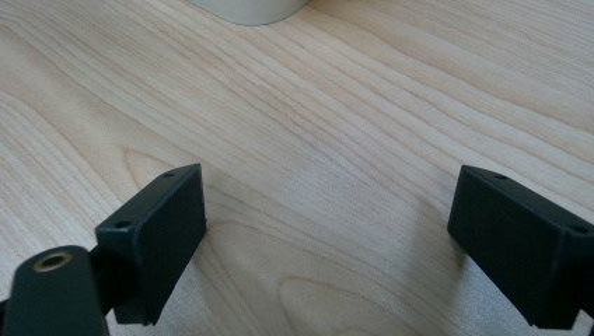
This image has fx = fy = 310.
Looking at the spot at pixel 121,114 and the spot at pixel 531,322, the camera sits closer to the spot at pixel 531,322.
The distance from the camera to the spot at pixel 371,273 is 9.4 centimetres.
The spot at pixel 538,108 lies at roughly 12.4 centimetres from the camera.
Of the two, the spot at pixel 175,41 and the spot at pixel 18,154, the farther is the spot at pixel 175,41.
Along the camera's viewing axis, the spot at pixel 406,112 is 12.3 centimetres out.
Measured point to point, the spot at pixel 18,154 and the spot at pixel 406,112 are 15.1 centimetres apart.
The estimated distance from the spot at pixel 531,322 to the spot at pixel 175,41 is 16.2 centimetres.
